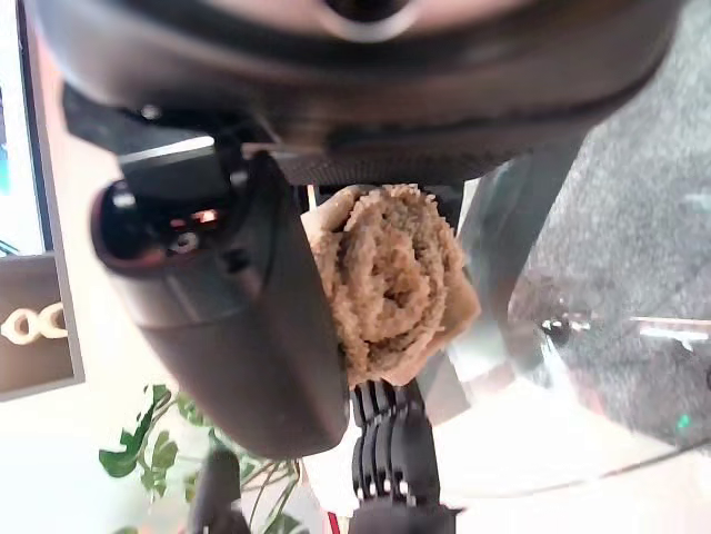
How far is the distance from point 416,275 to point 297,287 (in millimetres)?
35

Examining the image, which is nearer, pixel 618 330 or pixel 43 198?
pixel 618 330

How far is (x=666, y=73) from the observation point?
447 mm

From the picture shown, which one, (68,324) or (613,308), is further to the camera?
(68,324)

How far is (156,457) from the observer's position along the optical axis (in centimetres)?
119.8

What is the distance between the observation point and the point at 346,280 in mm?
84

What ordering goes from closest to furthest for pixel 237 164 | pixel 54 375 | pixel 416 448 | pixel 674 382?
pixel 237 164 → pixel 416 448 → pixel 674 382 → pixel 54 375

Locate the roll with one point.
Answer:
(388, 277)

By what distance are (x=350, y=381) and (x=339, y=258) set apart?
0.111ft

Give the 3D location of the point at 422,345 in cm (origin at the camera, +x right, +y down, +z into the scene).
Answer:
(1.9, 1.9, 9.1)

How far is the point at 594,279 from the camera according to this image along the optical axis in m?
0.558

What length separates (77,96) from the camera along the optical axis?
48mm

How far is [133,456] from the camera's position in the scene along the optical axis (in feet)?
3.378

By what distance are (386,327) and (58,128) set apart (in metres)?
1.836

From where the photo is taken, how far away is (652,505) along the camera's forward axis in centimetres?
53.8

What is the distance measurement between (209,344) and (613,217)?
2.108 ft

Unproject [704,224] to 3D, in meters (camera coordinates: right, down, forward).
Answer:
(0.466, -0.067, 0.439)

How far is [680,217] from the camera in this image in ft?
1.505
